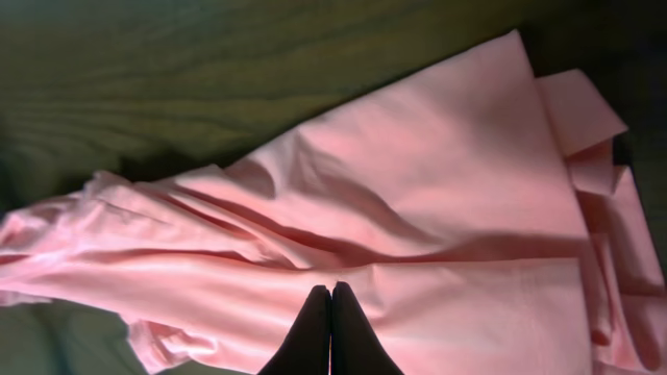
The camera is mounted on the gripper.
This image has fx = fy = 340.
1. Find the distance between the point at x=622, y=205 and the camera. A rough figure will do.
13 cm
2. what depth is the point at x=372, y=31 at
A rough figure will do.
16 cm
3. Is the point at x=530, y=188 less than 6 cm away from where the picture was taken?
no
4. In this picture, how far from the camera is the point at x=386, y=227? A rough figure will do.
18 cm
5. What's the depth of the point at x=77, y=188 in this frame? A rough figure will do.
35 cm
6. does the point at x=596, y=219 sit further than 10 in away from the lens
no
